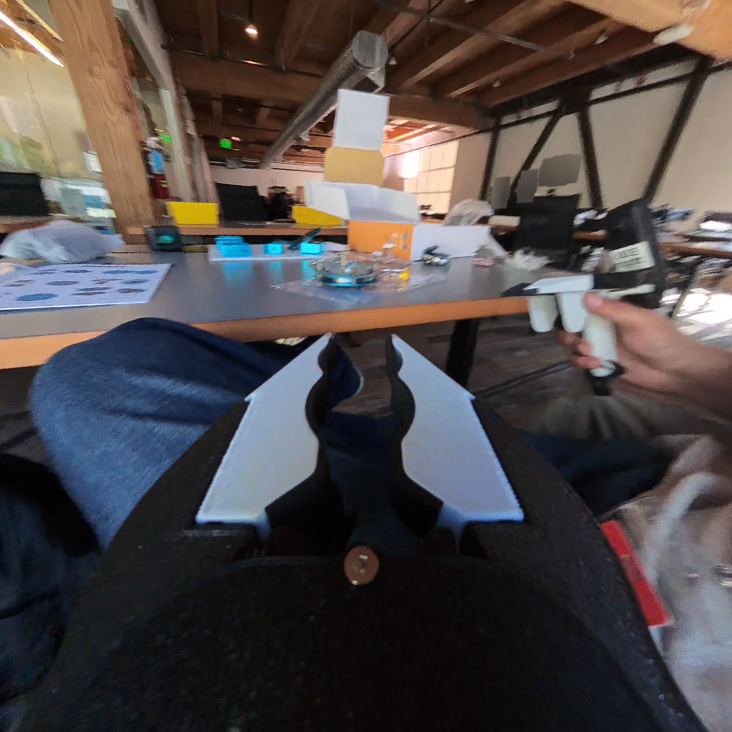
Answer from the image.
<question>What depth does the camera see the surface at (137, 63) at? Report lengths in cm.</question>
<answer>approximately 395.2 centimeters</answer>
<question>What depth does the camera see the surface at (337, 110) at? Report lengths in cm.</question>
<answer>approximately 142.6 centimeters</answer>
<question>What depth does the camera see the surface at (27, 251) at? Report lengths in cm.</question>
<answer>approximately 58.3 centimeters</answer>
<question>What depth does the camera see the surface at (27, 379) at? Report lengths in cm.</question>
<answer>approximately 151.0 centimeters</answer>
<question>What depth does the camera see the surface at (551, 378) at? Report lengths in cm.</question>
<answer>approximately 178.6 centimeters</answer>
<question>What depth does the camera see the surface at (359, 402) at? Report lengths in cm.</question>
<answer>approximately 154.5 centimeters</answer>
